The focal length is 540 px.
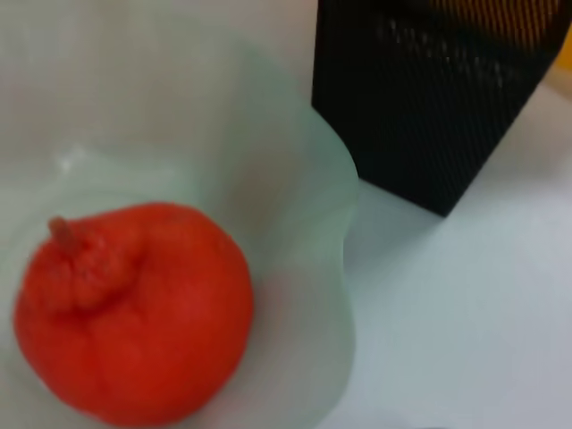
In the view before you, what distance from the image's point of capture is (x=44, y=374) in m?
0.177

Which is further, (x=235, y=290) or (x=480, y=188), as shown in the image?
(x=480, y=188)

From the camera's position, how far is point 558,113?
0.864 ft

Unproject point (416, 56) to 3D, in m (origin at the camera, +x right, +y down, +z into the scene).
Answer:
(0.042, -0.050, 0.170)

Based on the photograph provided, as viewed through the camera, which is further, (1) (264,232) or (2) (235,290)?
(1) (264,232)

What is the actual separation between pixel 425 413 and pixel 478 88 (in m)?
0.123

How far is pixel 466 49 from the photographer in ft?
0.517

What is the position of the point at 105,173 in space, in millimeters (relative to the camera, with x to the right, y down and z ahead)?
(-81, -20, 252)

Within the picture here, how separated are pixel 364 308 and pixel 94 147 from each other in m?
0.142

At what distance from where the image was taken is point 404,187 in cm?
24.0

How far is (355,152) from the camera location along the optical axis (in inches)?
9.21

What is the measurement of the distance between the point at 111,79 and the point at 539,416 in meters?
0.221

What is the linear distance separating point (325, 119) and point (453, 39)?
72mm

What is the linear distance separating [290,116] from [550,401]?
150mm

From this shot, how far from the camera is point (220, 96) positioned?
0.752 feet

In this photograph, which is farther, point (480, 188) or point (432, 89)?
point (480, 188)

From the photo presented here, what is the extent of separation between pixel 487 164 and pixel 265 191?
0.352 ft

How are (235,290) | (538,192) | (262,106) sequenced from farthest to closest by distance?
1. (538,192)
2. (262,106)
3. (235,290)

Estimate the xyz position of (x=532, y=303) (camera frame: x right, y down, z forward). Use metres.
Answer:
(0.104, 0.036, 0.228)

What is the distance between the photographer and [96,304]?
0.539 feet

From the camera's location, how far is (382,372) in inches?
8.58

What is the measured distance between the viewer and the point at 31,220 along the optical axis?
24.2 centimetres

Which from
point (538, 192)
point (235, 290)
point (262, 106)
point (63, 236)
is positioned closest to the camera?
point (63, 236)
